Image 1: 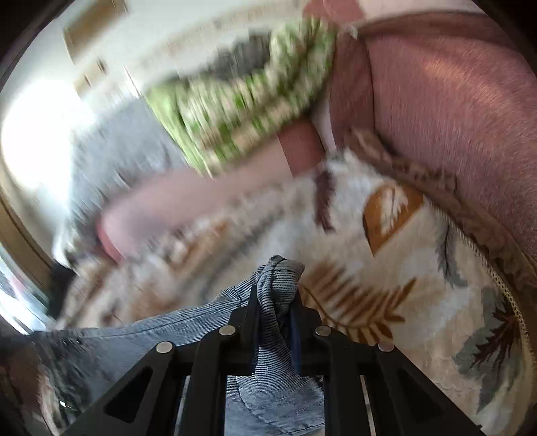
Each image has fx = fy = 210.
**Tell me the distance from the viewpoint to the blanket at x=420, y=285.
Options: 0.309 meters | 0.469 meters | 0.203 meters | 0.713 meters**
0.203 meters

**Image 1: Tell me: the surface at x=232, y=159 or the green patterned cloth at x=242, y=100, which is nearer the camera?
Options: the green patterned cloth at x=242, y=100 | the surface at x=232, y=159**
the green patterned cloth at x=242, y=100

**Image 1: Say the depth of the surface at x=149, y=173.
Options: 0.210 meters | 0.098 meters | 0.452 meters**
0.452 meters

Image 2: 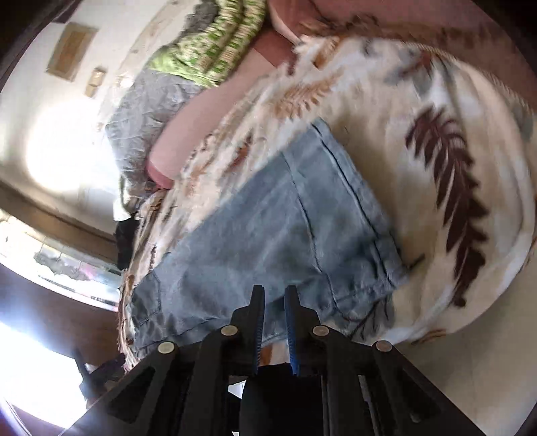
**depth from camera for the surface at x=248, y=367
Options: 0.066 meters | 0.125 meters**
0.066 meters

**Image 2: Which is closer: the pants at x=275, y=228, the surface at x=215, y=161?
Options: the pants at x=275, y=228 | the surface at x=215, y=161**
the pants at x=275, y=228

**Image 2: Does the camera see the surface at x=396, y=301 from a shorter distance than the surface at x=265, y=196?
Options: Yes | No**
Yes

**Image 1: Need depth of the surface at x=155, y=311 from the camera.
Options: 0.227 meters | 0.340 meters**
0.340 meters

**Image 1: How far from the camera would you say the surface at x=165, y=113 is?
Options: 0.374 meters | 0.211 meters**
0.374 meters

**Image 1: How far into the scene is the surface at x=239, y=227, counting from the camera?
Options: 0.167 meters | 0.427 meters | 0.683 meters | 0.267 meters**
0.427 meters

